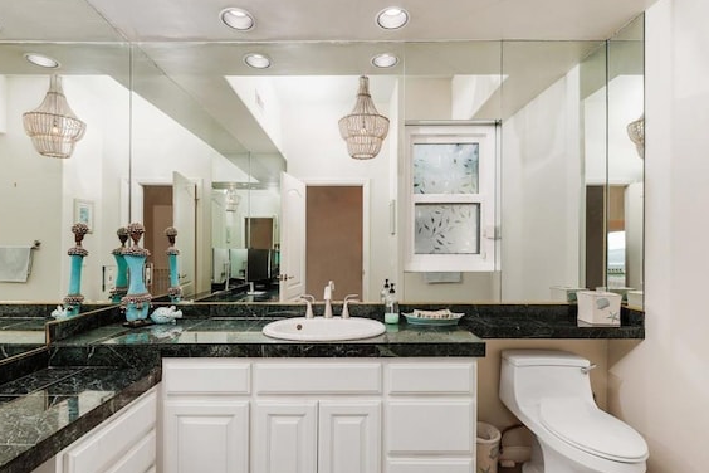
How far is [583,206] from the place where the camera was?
2363 millimetres

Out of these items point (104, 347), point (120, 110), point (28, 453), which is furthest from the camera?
point (120, 110)

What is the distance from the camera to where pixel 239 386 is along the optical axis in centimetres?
164

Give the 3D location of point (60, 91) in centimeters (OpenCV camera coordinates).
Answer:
(-128, -63, 167)

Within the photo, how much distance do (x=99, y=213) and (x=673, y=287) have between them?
284cm

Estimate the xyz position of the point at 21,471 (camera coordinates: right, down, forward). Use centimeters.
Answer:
(-83, 59, 93)

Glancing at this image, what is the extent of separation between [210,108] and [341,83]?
2.90 feet

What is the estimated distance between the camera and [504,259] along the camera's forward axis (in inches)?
91.9

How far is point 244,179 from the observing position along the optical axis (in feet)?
7.97

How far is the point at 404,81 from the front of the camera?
7.56ft

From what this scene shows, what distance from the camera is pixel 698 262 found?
5.67ft

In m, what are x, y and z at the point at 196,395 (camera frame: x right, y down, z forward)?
(-0.69, 0.69, 1.64)

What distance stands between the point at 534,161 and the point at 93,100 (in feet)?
8.06

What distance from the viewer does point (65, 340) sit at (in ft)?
5.57

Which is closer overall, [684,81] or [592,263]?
[684,81]

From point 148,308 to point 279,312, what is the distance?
2.33 ft

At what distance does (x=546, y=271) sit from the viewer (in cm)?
236

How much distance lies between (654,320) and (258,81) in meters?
2.53

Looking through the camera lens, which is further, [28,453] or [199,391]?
[199,391]

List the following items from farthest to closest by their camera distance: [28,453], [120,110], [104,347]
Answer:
[120,110] > [104,347] > [28,453]

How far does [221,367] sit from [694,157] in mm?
2300

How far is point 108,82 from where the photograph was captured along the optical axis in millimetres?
1996

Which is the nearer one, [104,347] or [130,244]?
[104,347]
